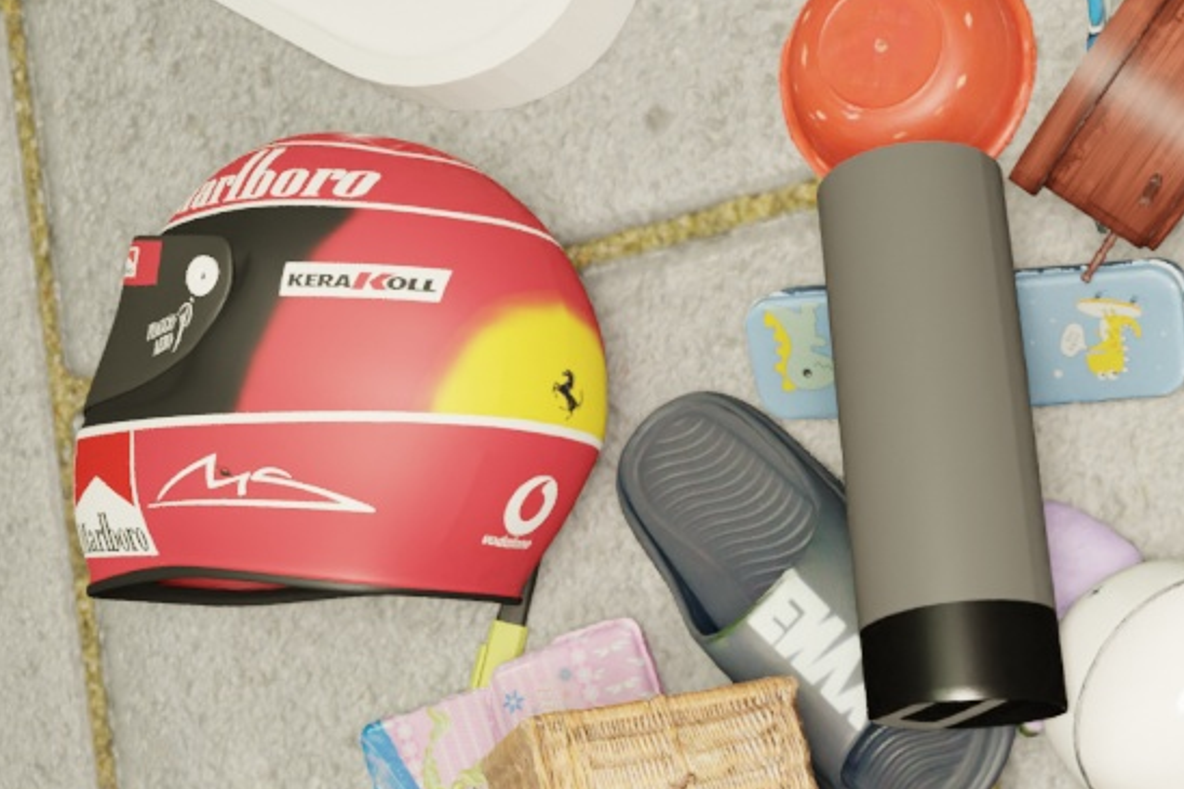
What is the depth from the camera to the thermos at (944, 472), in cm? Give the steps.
Edge pixels: (907, 143), (970, 727)
True size parallel to the image plane ≈ 24.8 cm
Apparent size = √((970 - 907)² + (727 - 143)²) = 587 px
Focal length ≈ 1980 px
Distance = focal length · true size / apparent size = 1980 · 24.8 / 587 = 83.7 cm
